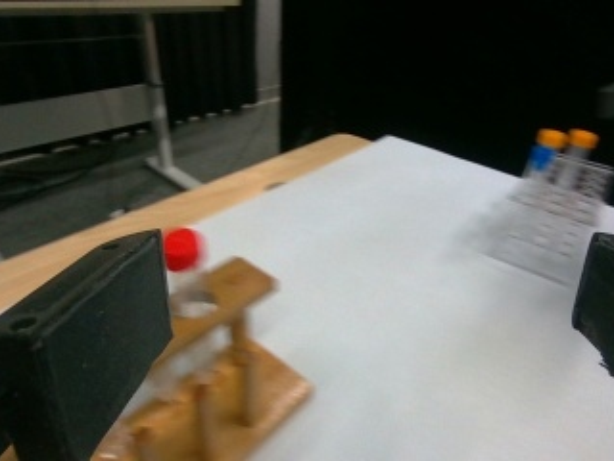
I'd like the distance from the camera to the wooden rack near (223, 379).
27cm
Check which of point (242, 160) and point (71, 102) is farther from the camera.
point (242, 160)
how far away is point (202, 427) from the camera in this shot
21cm
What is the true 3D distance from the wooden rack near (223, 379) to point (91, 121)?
165cm
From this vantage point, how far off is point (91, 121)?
164cm
